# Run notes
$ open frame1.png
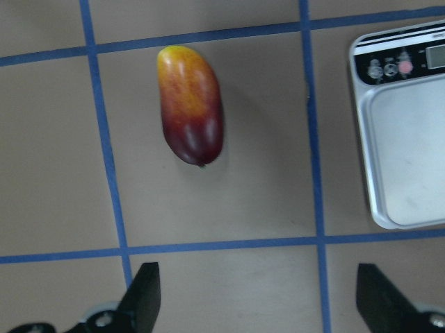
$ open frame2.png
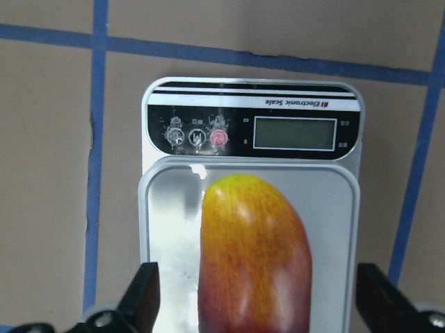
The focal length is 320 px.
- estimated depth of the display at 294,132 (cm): 22.3
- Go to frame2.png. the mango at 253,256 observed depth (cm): 16.1
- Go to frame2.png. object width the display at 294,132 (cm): 2.3
